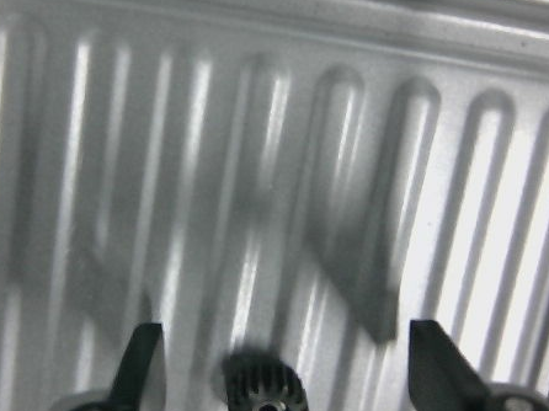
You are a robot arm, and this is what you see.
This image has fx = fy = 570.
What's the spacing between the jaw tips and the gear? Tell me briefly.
The gear is 0.6 in away.

